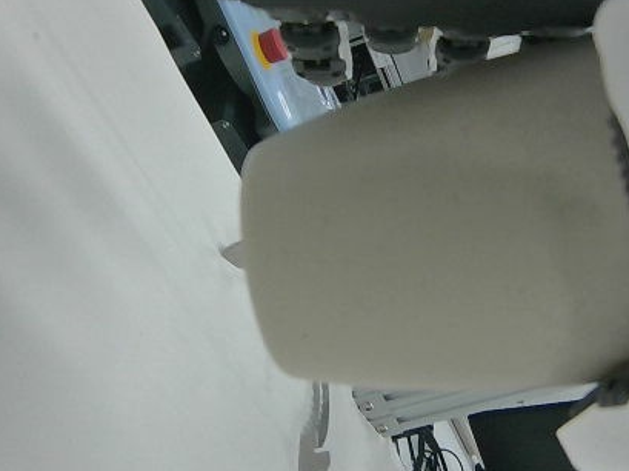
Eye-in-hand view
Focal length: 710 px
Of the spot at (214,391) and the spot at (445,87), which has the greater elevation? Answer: the spot at (445,87)
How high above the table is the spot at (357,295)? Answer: 0.167m
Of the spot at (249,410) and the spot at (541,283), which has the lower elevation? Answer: the spot at (249,410)
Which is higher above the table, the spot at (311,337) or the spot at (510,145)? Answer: the spot at (510,145)
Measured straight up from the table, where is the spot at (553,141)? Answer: 0.205m
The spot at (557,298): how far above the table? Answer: 0.198m
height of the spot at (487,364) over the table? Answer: 0.185m
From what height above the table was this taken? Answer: 0.199m
